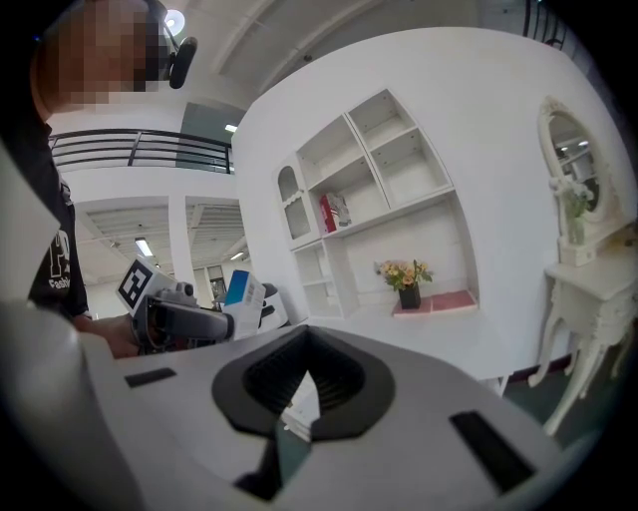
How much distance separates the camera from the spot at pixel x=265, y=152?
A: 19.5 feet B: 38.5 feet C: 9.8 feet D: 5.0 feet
D
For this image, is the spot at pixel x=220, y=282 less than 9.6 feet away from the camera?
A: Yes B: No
B
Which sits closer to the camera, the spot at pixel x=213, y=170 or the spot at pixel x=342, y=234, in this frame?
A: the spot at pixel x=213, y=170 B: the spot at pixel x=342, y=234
B
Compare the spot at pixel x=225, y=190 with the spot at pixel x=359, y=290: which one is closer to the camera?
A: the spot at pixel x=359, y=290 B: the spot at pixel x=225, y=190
A
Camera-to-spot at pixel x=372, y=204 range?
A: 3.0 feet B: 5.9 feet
A
